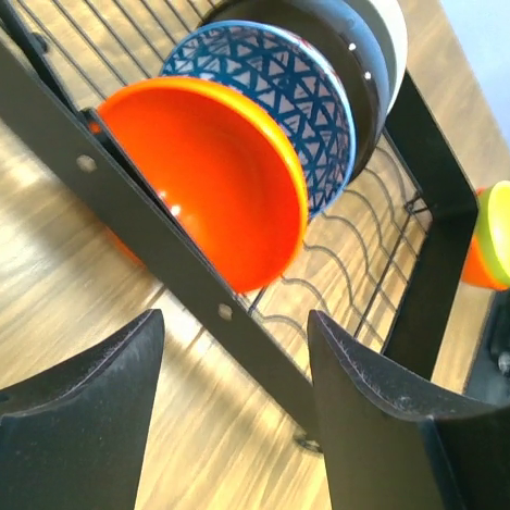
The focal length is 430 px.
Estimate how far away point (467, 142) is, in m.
0.592
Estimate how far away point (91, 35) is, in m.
0.259
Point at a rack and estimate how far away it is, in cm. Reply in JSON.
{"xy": [394, 238], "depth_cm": 42.8}
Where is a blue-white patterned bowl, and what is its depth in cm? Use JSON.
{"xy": [261, 60], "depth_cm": 23.2}
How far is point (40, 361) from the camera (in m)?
0.213
